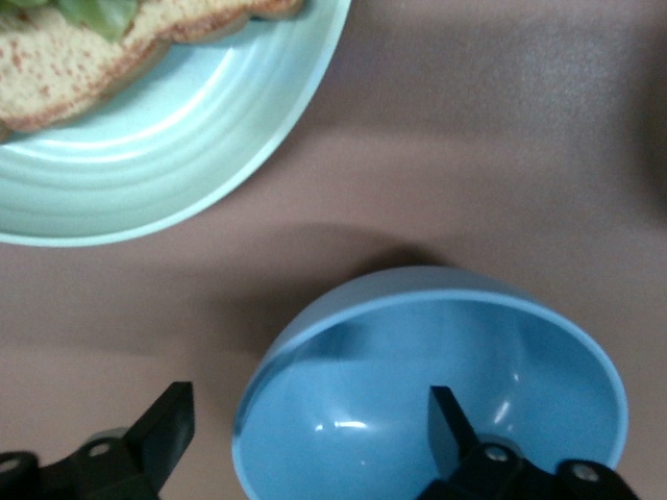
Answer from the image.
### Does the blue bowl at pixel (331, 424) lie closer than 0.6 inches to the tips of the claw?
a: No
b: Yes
a

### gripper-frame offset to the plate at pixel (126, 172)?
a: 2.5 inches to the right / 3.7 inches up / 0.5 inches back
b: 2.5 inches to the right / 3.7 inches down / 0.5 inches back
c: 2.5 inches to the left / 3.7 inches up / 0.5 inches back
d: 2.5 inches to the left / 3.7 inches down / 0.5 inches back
c

